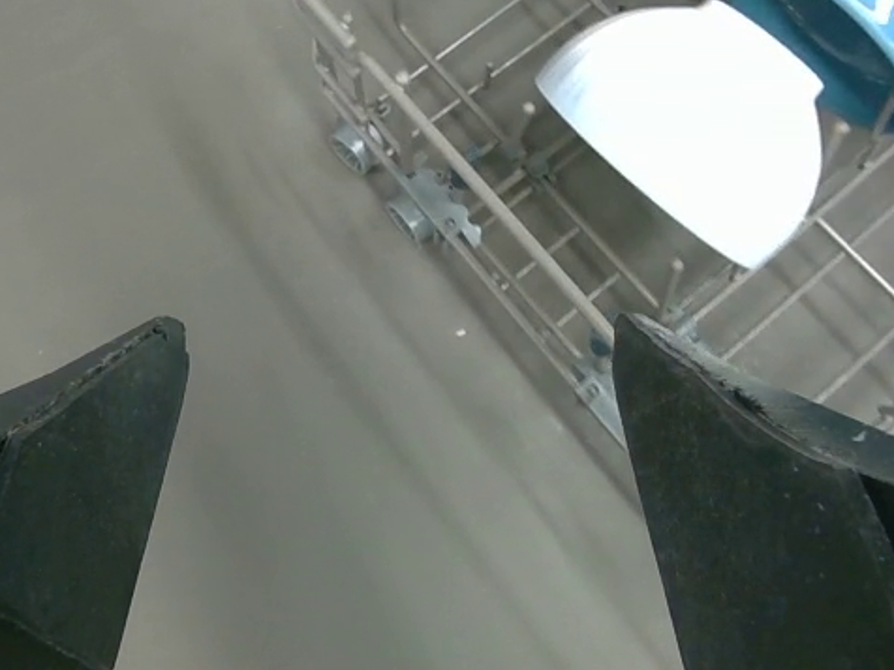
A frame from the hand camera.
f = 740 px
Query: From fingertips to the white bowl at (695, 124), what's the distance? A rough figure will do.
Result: 17cm
